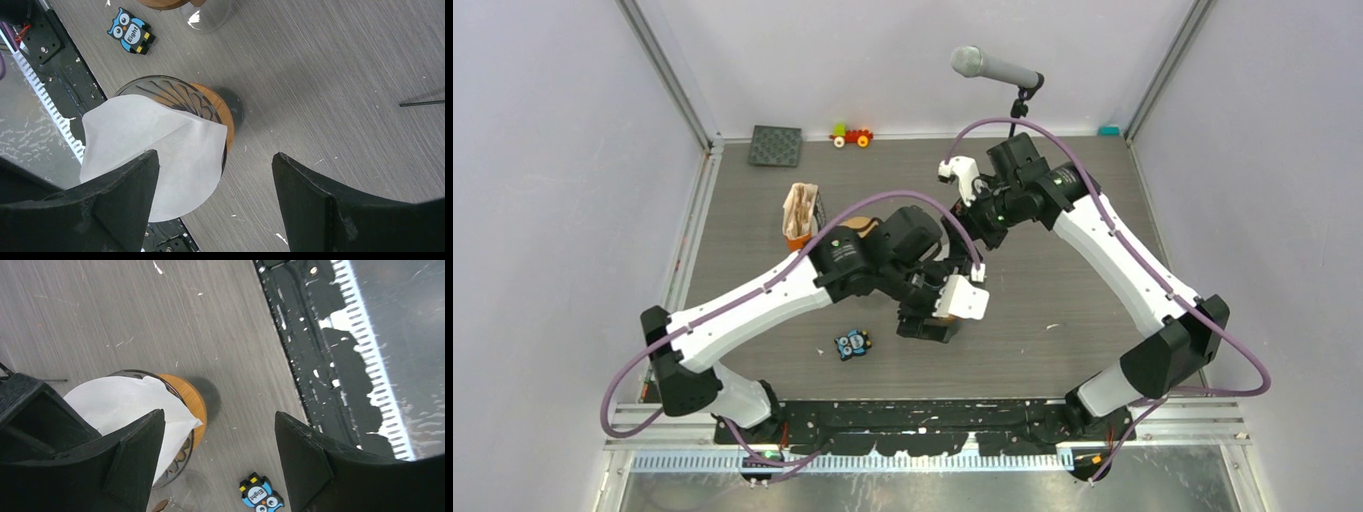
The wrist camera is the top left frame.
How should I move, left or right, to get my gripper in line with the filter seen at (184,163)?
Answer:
left
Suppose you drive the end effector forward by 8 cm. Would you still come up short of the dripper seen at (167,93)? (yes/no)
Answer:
no
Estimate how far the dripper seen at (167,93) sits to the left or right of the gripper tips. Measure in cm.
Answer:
3.8 cm left
